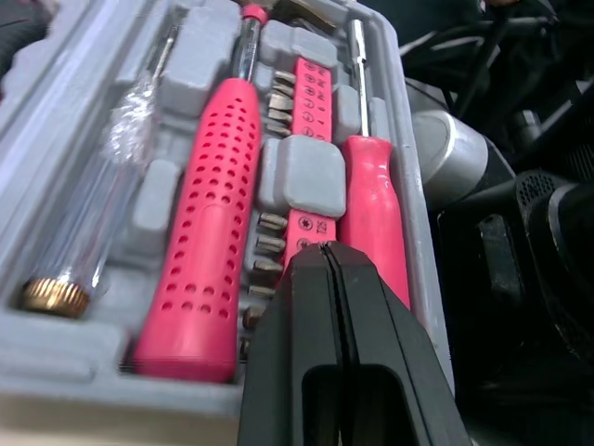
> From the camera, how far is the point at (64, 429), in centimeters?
around 7.8 cm
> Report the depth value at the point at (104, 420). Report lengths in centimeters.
around 8.0 cm
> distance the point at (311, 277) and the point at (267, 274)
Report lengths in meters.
around 0.035 m
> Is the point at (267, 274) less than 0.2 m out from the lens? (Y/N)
Y
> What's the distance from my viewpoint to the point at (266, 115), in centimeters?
around 14.0 cm
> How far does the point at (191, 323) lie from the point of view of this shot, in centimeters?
around 8.6 cm
